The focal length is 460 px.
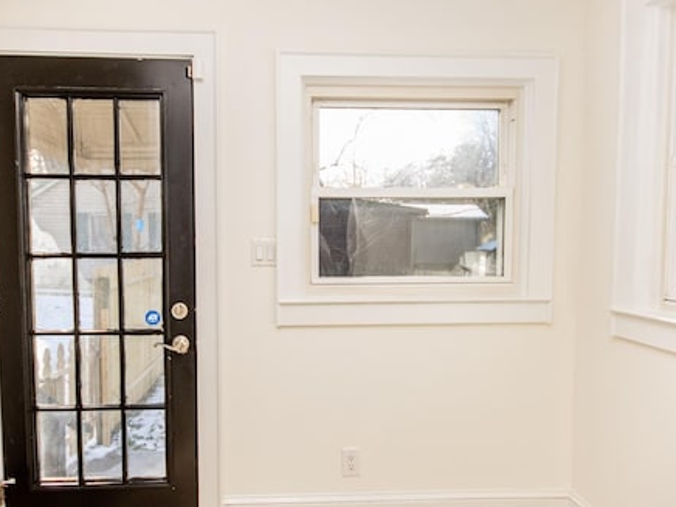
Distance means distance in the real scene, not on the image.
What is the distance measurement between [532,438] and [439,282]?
794 millimetres

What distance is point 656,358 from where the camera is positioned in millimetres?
1637

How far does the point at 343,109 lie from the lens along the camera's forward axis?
201 centimetres

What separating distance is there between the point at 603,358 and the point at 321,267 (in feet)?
3.90

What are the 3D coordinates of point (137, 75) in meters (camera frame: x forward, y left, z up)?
(1.83, 0.82, 0.72)

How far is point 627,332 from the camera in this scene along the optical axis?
176cm

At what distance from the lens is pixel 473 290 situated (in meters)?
2.06

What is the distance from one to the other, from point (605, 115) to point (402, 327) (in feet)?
3.79

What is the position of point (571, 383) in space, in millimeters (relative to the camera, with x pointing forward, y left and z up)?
(2065, -1015, -573)

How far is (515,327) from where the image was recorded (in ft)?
6.66

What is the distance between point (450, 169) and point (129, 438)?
1821 millimetres

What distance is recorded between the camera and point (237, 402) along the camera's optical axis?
1.89 metres

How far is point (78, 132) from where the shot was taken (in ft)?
5.96

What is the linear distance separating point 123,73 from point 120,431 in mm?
1500

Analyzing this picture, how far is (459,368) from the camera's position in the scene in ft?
6.59

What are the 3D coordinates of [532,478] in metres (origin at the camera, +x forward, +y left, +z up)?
(2.05, -0.85, -0.99)

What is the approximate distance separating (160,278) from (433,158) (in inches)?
50.6

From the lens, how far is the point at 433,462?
78.6 inches
